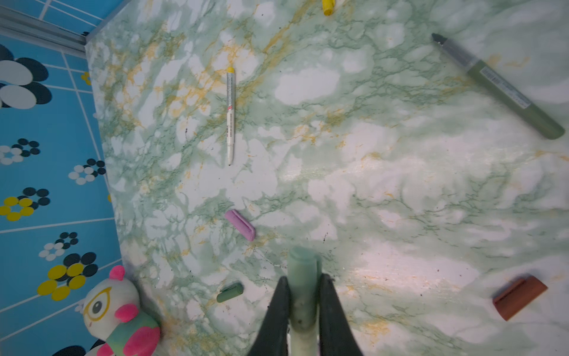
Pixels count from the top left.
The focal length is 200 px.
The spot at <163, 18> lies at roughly 339 mm from the camera.
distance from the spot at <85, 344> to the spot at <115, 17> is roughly 705 mm
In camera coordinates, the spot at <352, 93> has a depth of 216 mm.
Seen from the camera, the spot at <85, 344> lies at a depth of 483 mm.
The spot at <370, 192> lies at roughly 218 mm from the camera.
